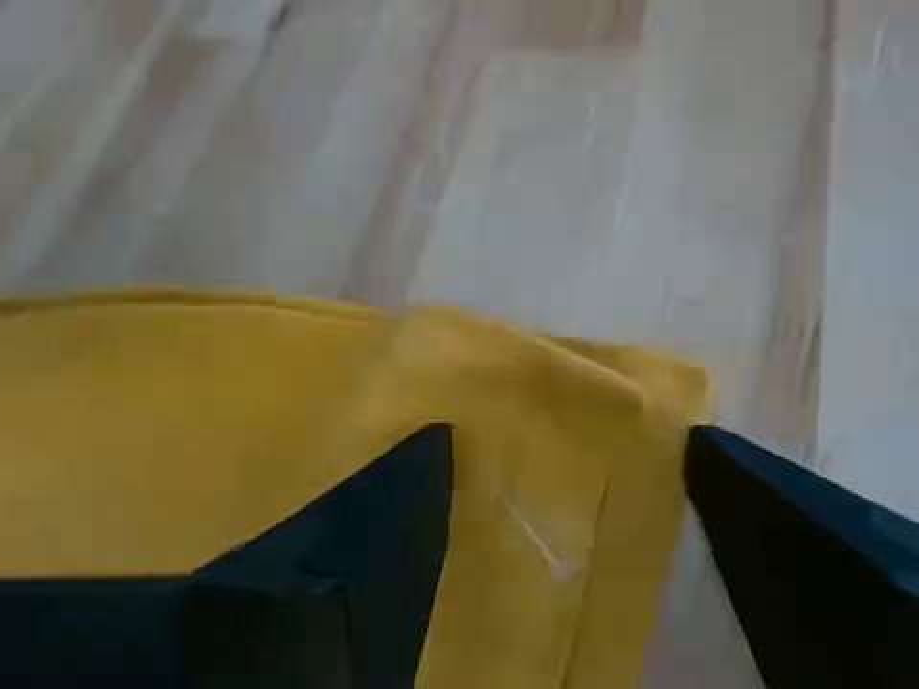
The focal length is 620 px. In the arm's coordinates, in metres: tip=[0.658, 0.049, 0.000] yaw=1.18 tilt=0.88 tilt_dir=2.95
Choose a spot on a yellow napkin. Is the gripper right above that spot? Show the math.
Yellow napkin: pixel (134, 422)
Going straight down, the gripper lands at: (579, 452)
Offset right in the image ≈ -0.094 m
Offset up in the image ≈ 0.012 m
Image right, in the arm's axes = (cos(yaw), sin(yaw)) = (cos(1.18), sin(1.18)) = (0.381, 0.925)
Image up, in the arm's axes = (-sin(yaw), cos(yaw)) = (-0.925, 0.381)
Move = offset right * image right + offset up * image up = -0.094 * (0.381, 0.925) + 0.012 * (-0.925, 0.381) = (-0.047, -0.082) m
Target = tip + move = (0.658, 0.049) + (-0.047, -0.082) = (0.611, -0.033) m
Length of the move = sqrt((-0.047)^2 + (-0.082)^2) = 0.095 m
Lined up (within 0.02 m)? 0.095 >= 0.02, so no
